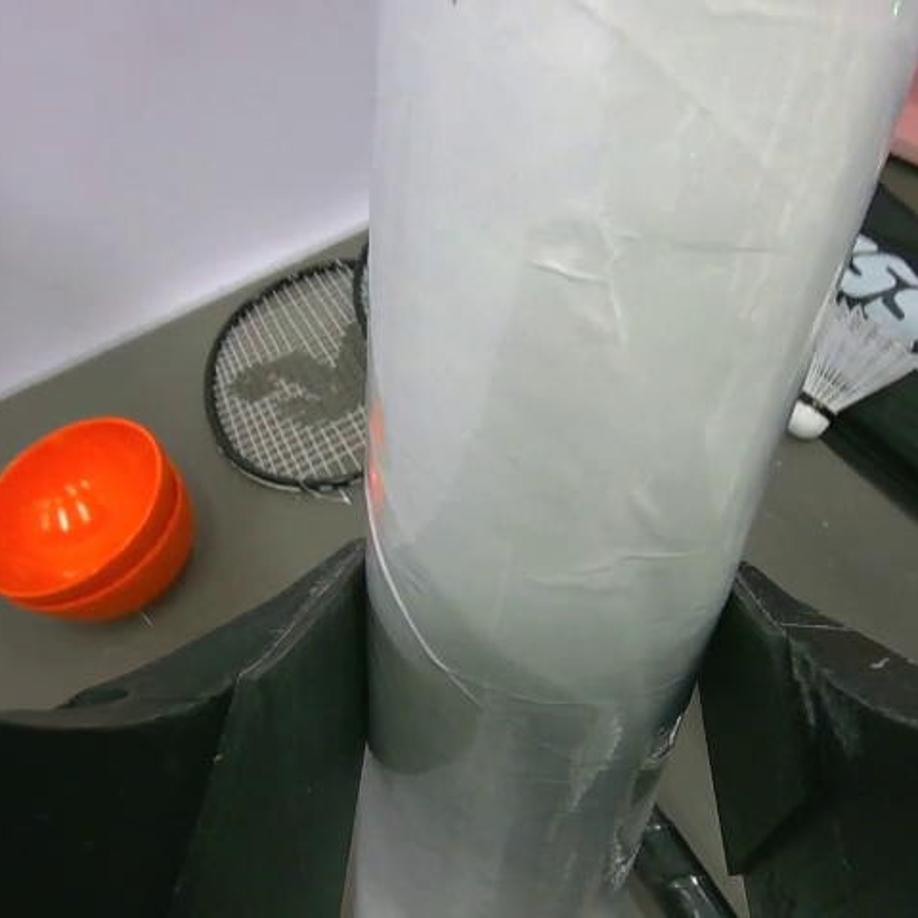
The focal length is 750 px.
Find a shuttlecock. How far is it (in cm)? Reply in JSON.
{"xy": [859, 358], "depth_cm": 44.8}
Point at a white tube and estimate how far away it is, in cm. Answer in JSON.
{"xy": [622, 186], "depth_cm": 6.7}
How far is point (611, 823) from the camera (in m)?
0.120
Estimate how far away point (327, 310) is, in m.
0.593
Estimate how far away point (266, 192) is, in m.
0.631
